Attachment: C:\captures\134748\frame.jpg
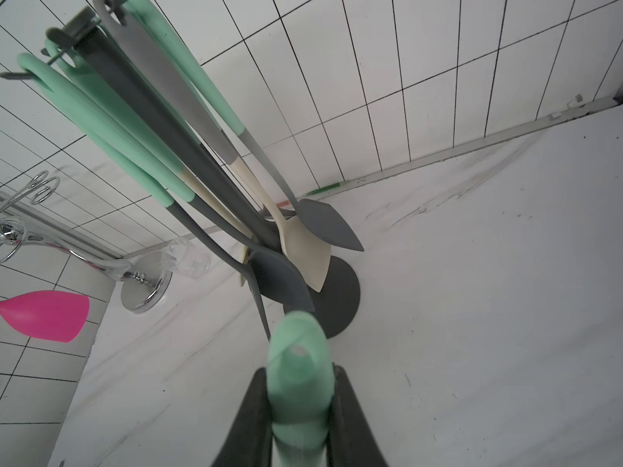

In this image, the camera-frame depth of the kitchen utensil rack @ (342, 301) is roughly 43 centimetres.
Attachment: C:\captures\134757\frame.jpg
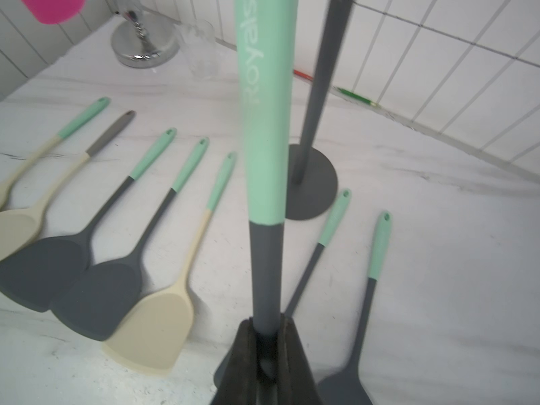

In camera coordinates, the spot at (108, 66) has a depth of 50 centimetres.
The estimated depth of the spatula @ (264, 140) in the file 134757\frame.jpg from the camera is 7 centimetres.
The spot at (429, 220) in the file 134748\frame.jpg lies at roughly 44 centimetres from the camera.
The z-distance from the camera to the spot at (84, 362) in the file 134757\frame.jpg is 29 centimetres.
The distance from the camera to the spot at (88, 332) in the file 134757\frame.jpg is 27 centimetres.
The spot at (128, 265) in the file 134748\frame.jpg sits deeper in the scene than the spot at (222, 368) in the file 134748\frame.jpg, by 14 centimetres.
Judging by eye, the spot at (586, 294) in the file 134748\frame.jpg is 32 centimetres from the camera.
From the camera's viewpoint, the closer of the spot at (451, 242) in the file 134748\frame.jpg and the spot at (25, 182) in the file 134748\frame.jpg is the spot at (451, 242) in the file 134748\frame.jpg.
